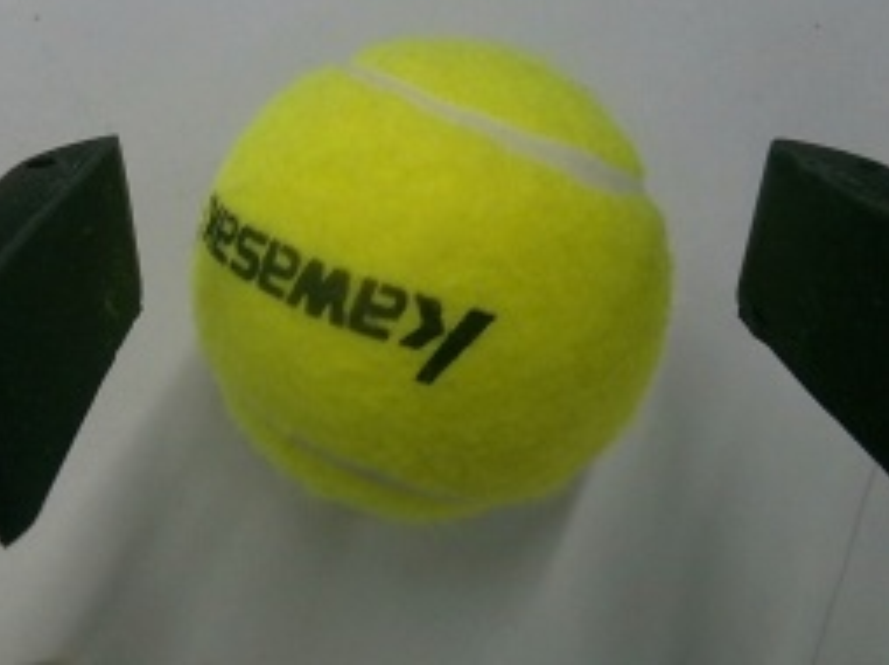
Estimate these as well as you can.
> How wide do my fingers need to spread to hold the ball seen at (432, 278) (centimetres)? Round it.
I'd estimate 6 centimetres.
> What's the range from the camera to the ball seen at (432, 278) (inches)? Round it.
It's 3 inches away.
